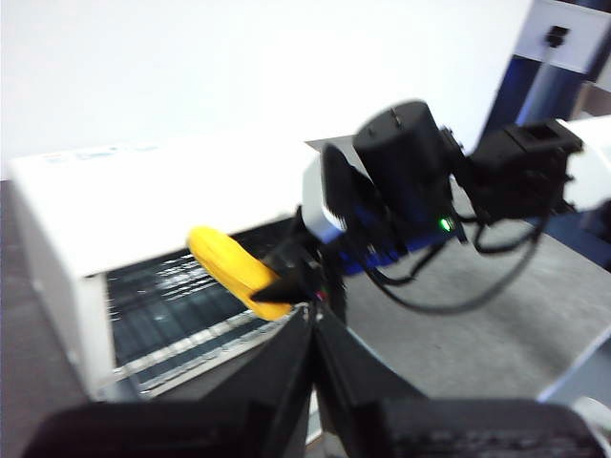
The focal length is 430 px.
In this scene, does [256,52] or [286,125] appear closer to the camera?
[256,52]

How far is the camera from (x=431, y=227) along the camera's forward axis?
0.358 meters

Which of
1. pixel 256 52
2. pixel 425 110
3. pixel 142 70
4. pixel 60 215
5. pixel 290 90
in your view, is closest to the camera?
pixel 425 110

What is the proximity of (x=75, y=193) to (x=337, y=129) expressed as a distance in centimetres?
87.6

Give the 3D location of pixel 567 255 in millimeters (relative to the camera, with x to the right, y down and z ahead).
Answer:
(539, 54, 921)

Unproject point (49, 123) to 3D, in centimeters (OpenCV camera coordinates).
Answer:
(-45.1, -18.2, 74.6)

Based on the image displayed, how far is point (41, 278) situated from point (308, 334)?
1.529 ft

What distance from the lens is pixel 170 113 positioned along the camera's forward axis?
0.876 metres

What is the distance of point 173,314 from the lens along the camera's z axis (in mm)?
496

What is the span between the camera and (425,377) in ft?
1.918

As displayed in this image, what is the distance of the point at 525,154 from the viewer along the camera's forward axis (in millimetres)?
317

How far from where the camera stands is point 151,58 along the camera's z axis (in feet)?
2.595

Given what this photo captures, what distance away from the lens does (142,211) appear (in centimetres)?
42.3

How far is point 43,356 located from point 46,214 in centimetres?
20.4

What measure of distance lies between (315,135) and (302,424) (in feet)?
3.644

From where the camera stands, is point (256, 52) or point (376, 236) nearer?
point (376, 236)

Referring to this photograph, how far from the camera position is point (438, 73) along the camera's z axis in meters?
1.352

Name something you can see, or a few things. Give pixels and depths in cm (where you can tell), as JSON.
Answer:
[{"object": "oven", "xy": [144, 191], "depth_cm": 45.2}, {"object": "corn", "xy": [233, 271]}]
